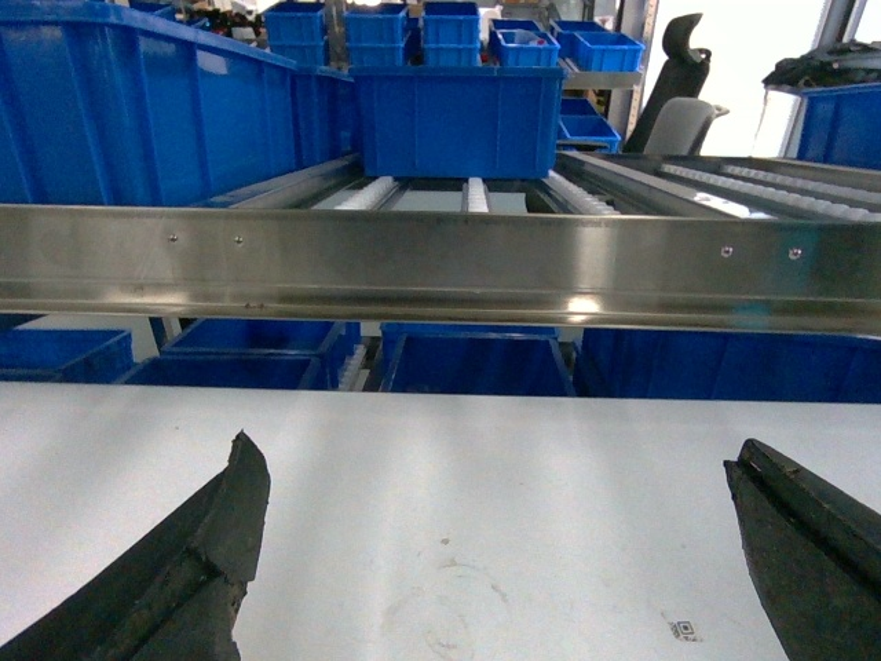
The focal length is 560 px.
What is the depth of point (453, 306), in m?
0.50
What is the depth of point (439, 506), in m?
0.43
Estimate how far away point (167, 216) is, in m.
0.46
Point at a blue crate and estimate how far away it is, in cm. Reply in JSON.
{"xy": [415, 138], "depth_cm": 89.4}
